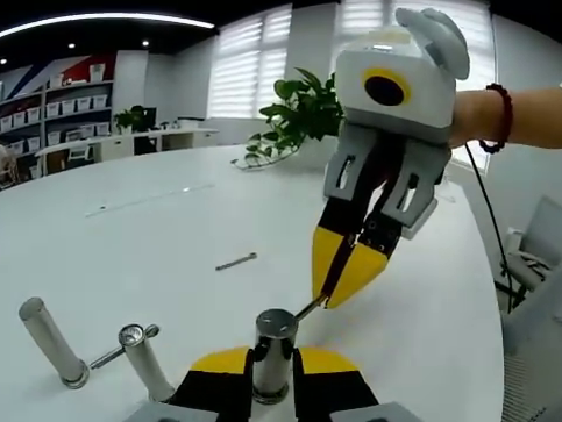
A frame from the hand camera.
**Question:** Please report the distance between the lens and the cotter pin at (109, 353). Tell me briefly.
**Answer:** Relative to the camera, the cotter pin at (109, 353) sits at a depth of 0.07 m.

